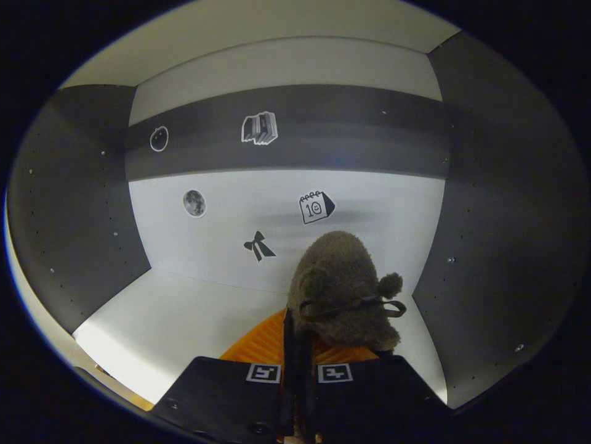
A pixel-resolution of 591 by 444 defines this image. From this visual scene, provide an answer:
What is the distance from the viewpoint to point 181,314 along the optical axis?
0.735 feet

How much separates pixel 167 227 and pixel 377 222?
1.063ft

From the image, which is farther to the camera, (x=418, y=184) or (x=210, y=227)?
(x=210, y=227)

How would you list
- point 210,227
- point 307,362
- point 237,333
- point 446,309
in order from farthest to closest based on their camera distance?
point 210,227 → point 237,333 → point 446,309 → point 307,362

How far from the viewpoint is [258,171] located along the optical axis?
233 mm

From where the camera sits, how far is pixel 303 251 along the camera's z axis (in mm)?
262

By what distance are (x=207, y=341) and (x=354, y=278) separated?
203 millimetres

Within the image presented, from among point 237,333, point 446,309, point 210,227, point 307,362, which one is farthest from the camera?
point 210,227

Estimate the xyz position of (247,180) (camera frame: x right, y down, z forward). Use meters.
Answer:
(-0.060, -0.059, 0.238)

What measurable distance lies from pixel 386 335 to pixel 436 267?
180mm

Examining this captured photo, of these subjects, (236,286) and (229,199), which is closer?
(229,199)

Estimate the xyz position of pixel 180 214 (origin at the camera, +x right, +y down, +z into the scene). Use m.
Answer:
(-0.181, -0.015, 0.271)

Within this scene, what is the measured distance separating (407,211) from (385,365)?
0.214 meters

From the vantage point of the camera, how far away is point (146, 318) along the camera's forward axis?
19.4cm

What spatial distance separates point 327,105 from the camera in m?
0.193

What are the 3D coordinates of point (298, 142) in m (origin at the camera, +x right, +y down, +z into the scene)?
(0.003, -0.105, 0.214)

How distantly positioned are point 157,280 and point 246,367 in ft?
1.128

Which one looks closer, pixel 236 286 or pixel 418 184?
pixel 418 184

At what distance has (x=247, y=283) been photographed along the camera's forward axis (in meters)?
0.296

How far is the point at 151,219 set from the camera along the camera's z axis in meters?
0.284

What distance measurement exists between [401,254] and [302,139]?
0.214 m

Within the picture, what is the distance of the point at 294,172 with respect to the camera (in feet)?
0.748

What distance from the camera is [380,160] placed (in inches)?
8.14
